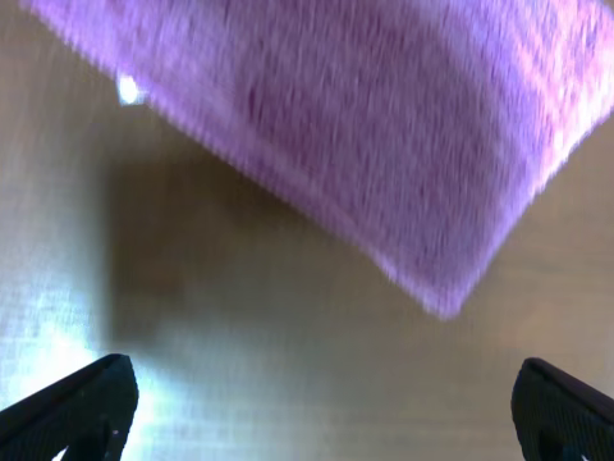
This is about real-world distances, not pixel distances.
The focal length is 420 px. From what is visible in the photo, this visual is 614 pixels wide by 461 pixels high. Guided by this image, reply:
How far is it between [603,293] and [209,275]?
0.174 m

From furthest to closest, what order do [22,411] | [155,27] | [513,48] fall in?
[513,48] → [155,27] → [22,411]

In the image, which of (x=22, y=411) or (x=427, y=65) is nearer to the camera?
(x=22, y=411)

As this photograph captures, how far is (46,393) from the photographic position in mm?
74

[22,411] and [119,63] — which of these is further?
[119,63]

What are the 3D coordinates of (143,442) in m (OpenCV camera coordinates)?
(-0.055, 0.071, 0.140)

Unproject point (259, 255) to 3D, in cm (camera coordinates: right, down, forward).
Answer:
(-1.6, 0.9, 14.3)

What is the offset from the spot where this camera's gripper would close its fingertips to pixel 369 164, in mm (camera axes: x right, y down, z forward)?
(15, -52, 16)

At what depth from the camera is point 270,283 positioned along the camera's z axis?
145 mm

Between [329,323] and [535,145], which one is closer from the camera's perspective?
[535,145]

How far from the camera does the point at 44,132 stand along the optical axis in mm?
124

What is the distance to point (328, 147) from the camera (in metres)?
0.108

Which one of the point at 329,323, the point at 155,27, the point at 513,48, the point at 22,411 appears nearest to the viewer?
the point at 22,411

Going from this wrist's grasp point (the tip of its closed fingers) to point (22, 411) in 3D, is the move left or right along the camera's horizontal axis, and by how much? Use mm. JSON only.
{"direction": "left", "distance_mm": 48}

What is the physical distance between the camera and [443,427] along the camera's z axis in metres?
0.169

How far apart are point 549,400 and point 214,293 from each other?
0.101m

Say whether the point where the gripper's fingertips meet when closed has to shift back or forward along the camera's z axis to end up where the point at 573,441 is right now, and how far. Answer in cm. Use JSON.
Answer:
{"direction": "back", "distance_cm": 2.3}

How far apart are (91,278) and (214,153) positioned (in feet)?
0.180

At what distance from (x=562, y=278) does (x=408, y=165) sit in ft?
0.369

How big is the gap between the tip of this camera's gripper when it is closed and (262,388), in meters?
0.060

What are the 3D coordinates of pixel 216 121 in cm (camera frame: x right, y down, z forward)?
(-2.2, -2.7, 10.4)

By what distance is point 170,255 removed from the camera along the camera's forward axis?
13.6cm

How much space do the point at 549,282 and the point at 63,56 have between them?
0.652 feet

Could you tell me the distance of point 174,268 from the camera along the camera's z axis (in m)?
0.137

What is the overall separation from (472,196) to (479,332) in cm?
7.3

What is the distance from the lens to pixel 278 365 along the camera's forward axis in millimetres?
149

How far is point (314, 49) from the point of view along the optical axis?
3.94 inches
